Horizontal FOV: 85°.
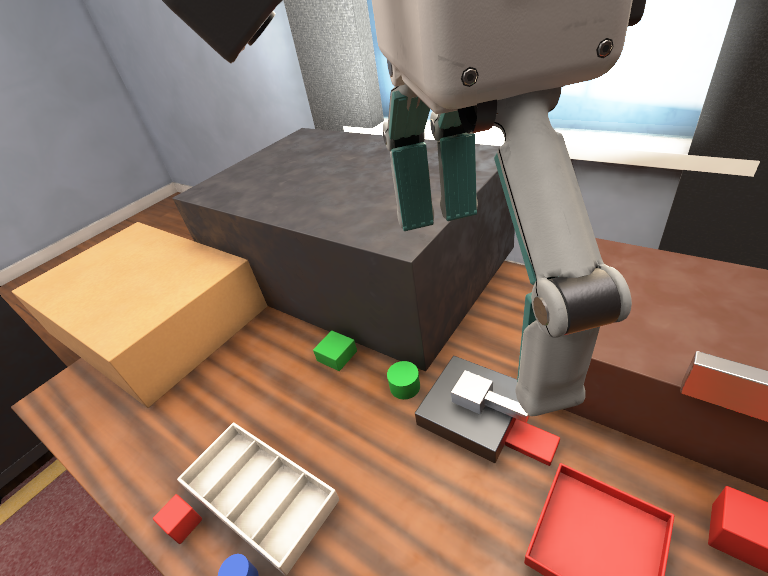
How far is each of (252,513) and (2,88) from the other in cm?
321.7

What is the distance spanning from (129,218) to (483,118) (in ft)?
12.22

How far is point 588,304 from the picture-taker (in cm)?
10.1

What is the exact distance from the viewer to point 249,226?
0.72 meters

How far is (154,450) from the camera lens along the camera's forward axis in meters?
0.64

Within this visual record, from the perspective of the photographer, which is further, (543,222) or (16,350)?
(16,350)

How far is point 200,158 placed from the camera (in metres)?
3.03

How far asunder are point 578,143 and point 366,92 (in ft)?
2.81

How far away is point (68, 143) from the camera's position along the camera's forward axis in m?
2.83

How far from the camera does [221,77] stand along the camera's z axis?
2.39 m

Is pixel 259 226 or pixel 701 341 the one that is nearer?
pixel 701 341

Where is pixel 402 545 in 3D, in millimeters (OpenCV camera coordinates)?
(21, 299, 491)

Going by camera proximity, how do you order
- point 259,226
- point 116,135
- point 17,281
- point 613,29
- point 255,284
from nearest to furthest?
point 613,29 < point 259,226 < point 255,284 < point 17,281 < point 116,135

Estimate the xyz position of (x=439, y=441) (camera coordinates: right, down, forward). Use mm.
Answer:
(77, 212, 585)

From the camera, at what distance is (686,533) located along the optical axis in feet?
1.51

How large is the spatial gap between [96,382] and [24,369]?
0.94 metres

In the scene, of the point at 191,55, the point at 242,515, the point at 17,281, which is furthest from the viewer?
the point at 17,281

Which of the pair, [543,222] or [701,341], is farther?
[701,341]

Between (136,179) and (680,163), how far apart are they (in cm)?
344.9

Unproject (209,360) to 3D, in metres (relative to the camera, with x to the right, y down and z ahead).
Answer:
(-0.320, 0.133, 0.776)

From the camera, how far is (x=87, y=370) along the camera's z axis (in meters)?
0.80

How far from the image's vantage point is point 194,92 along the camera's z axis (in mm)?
2614

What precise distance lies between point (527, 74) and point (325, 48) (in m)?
1.89
